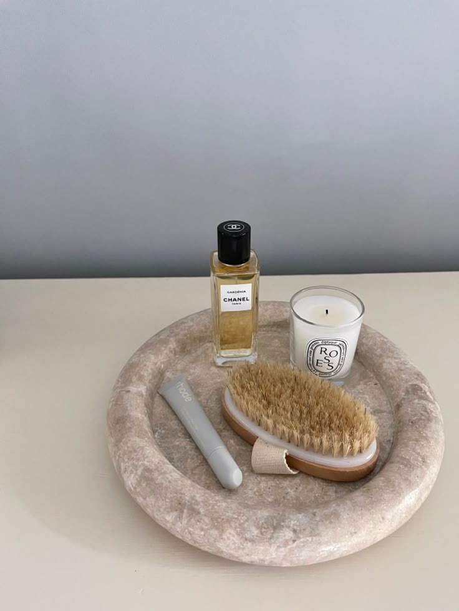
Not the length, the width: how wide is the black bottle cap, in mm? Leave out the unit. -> 25
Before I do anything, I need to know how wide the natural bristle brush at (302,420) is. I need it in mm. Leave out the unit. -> 65
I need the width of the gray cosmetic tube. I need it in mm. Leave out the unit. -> 18
